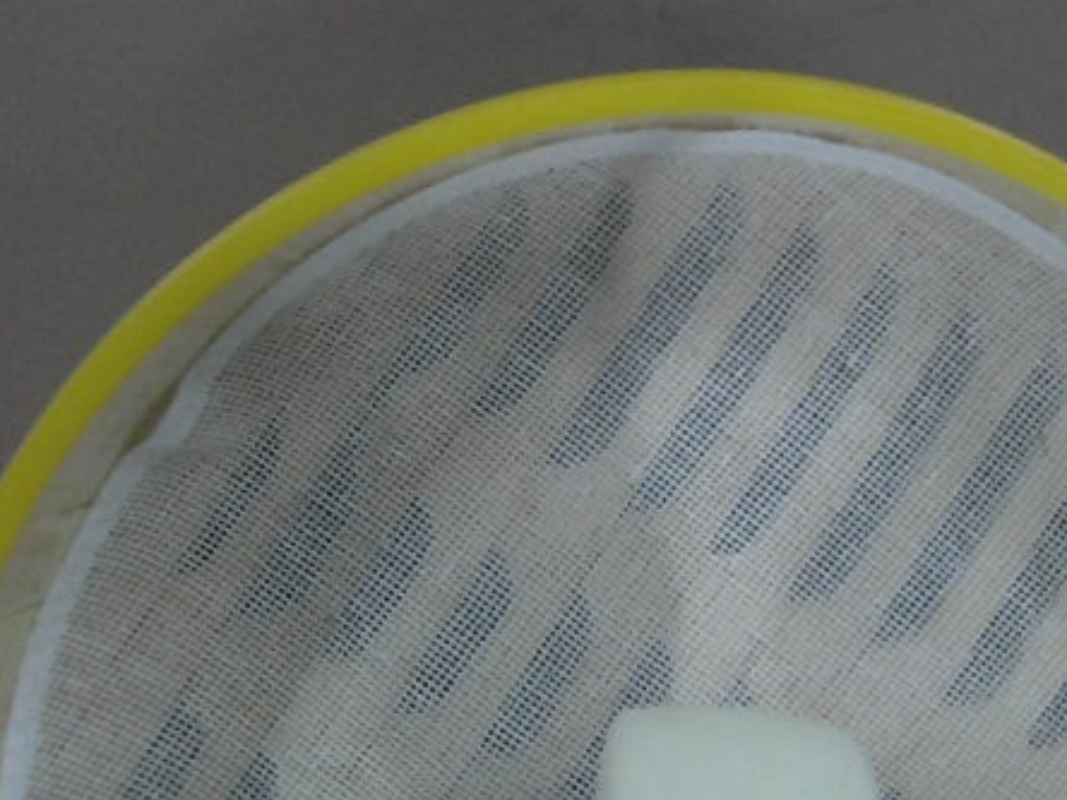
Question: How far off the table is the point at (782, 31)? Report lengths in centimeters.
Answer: 0.0 centimetres

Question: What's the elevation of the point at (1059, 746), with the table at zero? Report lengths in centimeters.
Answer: 2.3 centimetres

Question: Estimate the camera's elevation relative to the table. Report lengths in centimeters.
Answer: 21.4 centimetres

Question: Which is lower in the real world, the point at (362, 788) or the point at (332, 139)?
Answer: the point at (332, 139)

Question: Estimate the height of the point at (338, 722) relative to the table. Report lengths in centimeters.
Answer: 2.4 centimetres

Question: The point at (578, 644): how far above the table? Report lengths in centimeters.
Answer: 2.3 centimetres

